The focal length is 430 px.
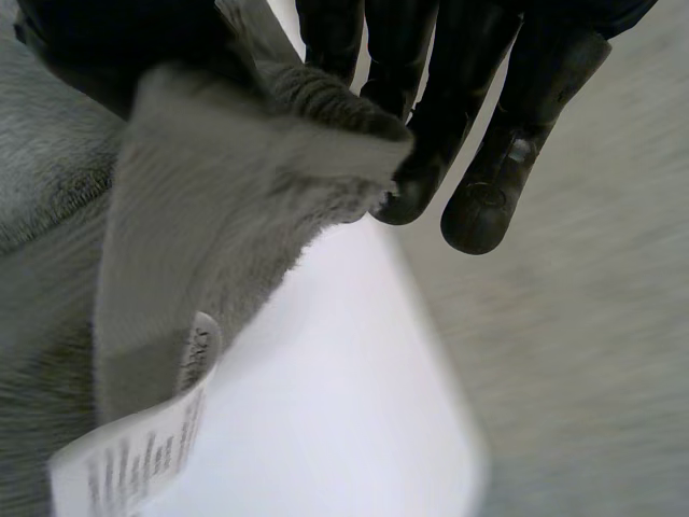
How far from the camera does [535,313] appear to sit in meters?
0.570

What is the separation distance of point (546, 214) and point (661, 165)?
13.0 cm

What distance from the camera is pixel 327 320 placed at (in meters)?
0.465

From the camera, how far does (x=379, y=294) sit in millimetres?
562

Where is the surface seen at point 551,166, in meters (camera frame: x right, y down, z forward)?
(0.266, -0.111, 0.531)

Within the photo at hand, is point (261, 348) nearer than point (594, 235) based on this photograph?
Yes

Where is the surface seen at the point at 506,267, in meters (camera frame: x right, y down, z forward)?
(0.227, 0.017, 0.579)

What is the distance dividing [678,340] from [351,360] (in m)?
0.385

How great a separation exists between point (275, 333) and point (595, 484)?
491 millimetres

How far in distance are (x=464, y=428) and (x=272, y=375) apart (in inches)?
14.10

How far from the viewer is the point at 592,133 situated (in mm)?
503

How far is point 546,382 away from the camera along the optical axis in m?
0.576

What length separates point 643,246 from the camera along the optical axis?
495 millimetres

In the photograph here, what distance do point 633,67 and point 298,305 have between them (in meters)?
0.458

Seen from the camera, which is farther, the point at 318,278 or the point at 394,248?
the point at 394,248

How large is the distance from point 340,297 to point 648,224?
1.210 ft

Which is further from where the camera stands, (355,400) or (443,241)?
(443,241)

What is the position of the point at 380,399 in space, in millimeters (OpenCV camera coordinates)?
(46, 166, 488)

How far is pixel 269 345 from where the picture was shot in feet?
1.310

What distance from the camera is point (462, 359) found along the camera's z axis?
63.2cm

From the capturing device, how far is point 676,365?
497 millimetres
